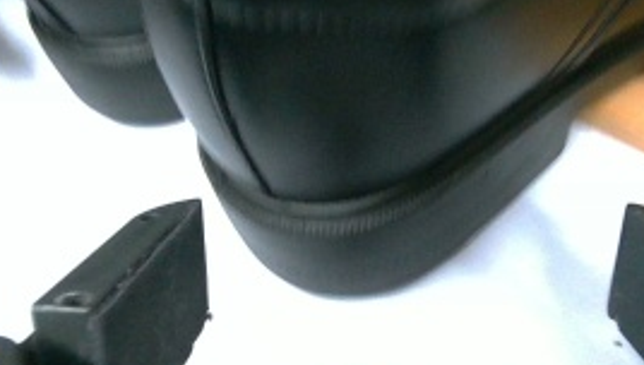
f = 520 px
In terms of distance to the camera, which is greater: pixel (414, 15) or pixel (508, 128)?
pixel (508, 128)
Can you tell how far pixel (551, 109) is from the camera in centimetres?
13.0 centimeters
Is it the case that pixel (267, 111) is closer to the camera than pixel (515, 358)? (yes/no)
yes
